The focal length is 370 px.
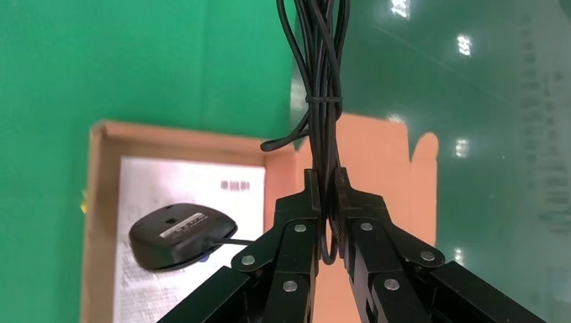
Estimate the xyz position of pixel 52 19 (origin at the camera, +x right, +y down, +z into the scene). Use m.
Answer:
(-0.185, -0.113, 0.304)

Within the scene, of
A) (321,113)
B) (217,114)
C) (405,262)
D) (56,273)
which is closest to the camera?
(405,262)

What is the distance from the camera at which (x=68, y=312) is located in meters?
0.29

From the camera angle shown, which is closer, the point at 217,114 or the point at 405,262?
the point at 405,262

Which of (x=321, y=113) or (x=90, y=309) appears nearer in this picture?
(x=321, y=113)

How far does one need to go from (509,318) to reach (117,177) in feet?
1.02

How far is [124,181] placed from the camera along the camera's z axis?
323 millimetres

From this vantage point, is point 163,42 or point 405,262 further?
point 163,42

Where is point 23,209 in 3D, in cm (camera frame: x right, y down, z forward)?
(-19.5, 3.6, 28.0)

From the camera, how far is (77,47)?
0.31 meters

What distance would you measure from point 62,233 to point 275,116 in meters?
0.24

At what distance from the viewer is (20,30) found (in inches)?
11.45

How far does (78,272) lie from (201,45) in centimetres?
23.8

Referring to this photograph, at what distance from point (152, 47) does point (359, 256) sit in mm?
318

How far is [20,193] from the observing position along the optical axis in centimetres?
27.9

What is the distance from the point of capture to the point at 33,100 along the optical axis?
291 mm

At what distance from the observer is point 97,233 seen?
1.005ft

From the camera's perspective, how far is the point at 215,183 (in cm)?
37.4

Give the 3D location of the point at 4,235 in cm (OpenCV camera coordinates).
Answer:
(-20.3, 5.4, 27.1)

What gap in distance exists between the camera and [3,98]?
280 millimetres

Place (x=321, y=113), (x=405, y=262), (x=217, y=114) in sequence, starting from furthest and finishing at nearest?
(x=217, y=114)
(x=321, y=113)
(x=405, y=262)

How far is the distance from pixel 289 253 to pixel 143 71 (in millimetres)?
294

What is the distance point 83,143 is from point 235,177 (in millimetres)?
142
